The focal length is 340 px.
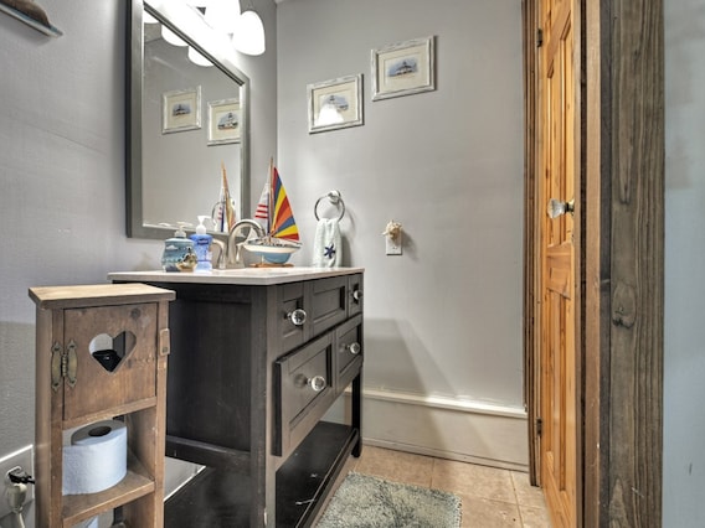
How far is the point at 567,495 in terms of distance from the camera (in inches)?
40.0

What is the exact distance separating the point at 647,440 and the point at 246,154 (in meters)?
1.69

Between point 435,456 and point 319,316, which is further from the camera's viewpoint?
point 435,456

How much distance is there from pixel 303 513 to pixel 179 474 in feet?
1.65

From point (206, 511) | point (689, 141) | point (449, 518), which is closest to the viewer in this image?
point (689, 141)

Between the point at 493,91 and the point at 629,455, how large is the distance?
60.1 inches

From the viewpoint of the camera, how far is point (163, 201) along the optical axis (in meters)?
1.15

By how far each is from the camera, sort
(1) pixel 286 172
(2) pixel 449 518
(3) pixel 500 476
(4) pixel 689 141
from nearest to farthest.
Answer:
(4) pixel 689 141, (2) pixel 449 518, (3) pixel 500 476, (1) pixel 286 172

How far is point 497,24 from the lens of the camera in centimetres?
159

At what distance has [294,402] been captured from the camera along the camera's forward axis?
3.00ft

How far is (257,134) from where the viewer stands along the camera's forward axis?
1.76m

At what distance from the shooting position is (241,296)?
0.84m

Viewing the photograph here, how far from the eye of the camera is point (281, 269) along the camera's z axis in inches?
47.7

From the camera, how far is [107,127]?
3.18 feet

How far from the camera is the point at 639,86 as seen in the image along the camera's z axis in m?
0.57

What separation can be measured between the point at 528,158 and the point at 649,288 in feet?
3.51

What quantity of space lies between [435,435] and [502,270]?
2.80ft

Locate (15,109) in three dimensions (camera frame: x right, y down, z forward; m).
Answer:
(-0.78, -0.36, 0.75)

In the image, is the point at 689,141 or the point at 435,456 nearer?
the point at 689,141

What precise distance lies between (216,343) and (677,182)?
0.99 meters

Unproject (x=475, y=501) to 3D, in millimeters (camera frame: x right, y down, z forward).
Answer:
(478, 929, 1357)

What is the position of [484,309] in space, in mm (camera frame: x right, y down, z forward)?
(618, 213, 1638)

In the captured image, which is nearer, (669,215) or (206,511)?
(669,215)
